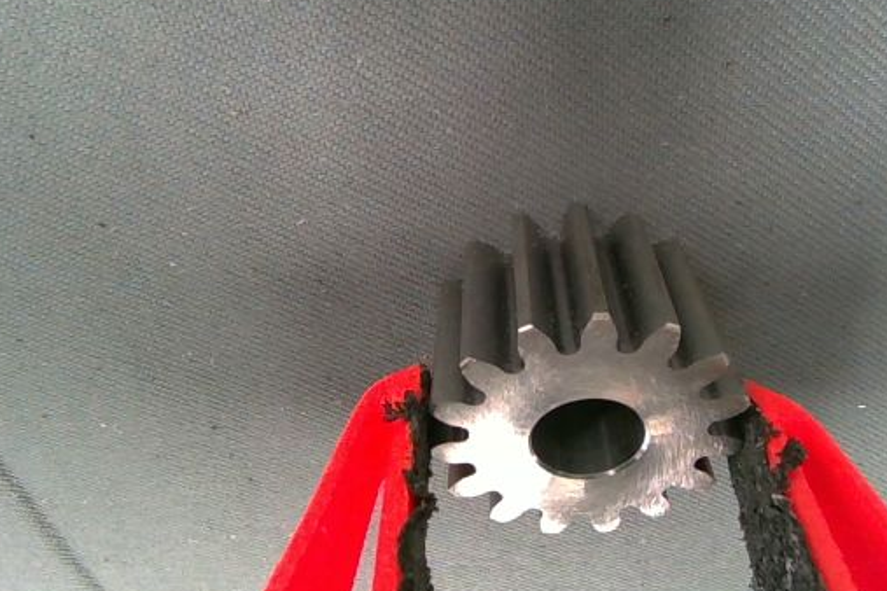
the small silvery planetary gear width (real): 3.7 centimetres
